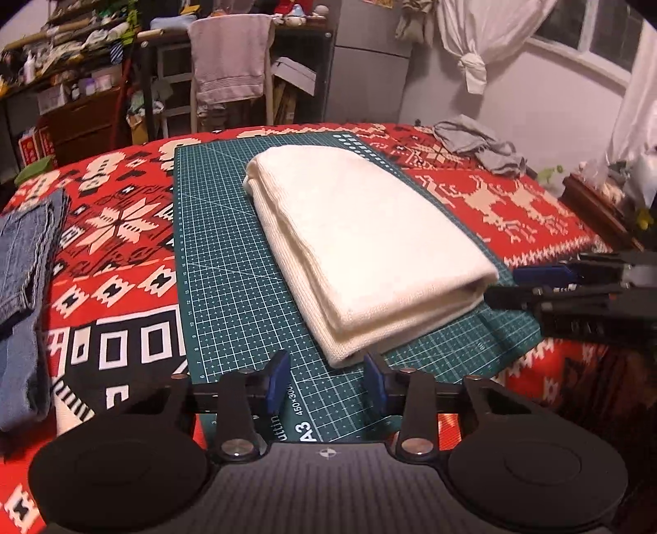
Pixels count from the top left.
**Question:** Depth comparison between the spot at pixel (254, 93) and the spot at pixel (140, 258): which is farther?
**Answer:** the spot at pixel (254, 93)

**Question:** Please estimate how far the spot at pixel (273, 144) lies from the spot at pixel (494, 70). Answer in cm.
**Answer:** roughly 137.8 cm

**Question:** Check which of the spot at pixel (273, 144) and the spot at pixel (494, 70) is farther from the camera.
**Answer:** the spot at pixel (494, 70)

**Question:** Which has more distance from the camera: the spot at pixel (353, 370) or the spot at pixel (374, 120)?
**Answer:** the spot at pixel (374, 120)

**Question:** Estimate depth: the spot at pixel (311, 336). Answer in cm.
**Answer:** roughly 20.1 cm

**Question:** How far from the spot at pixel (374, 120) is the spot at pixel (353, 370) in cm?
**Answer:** roughly 184.1 cm

